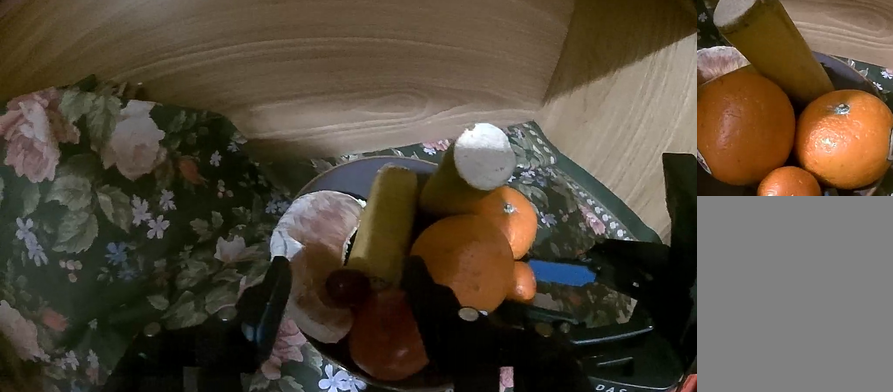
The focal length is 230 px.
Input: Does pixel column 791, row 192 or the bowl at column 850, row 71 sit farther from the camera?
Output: bowl at column 850, row 71
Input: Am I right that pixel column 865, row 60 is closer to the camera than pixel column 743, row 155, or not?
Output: No
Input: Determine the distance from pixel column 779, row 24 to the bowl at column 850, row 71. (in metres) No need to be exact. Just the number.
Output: 0.11
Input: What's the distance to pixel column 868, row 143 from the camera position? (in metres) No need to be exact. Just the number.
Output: 0.11
